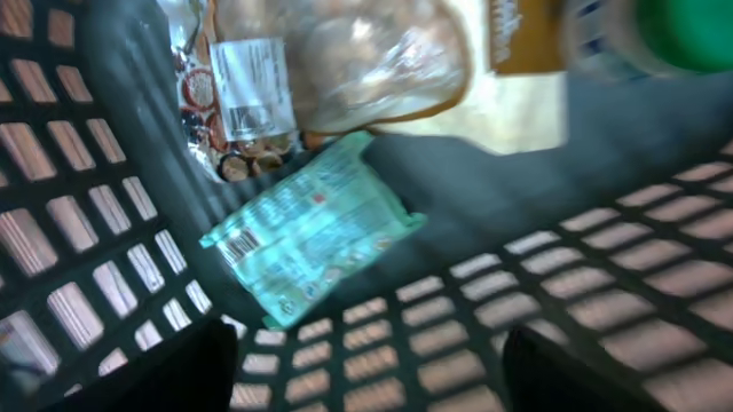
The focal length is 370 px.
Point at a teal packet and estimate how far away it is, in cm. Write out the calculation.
Pixel: (316, 228)
Endpoints: (280, 182), (351, 274)
Apparent size = sqrt((351 - 280)**2 + (274 - 182)**2) = 116 px
True size ~ 6.9 cm
Distance from the camera = focal length * true size / apparent size = 370 * 6.9 / 116 = 22.0 cm
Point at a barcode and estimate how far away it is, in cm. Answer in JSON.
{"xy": [241, 245], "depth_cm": 22.3}
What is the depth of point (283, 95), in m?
0.193
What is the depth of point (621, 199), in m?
0.224
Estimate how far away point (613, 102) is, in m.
0.224
